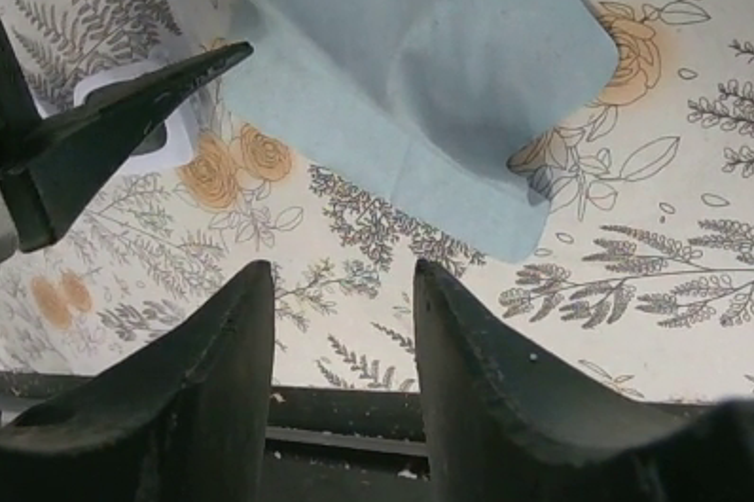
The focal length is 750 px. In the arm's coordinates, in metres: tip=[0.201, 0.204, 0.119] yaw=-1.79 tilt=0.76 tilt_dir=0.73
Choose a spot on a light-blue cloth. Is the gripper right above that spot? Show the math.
Light-blue cloth: at (423, 42)
Going straight down, the gripper lands at: (559, 127)
Offset right in the image ≈ -0.048 m
Offset up in the image ≈ 0.019 m
Image right, in the arm's axes = (cos(yaw), sin(yaw)) = (cos(-1.79), sin(-1.79)) = (-0.217, -0.976)
Image up, in the arm's axes = (-sin(yaw), cos(yaw)) = (0.976, -0.217)
Move = offset right · image right + offset up · image up = -0.048 · (-0.217, -0.976) + 0.019 · (0.976, -0.217) = (0.029, 0.043) m
Goal = tip + move = (0.201, 0.204) + (0.029, 0.043) = (0.230, 0.247) m
Length of the move = √(0.029² + 0.043²) = 0.052 m
Lined up (within 0.02 m)? 0.052 ≥ 0.02, so no
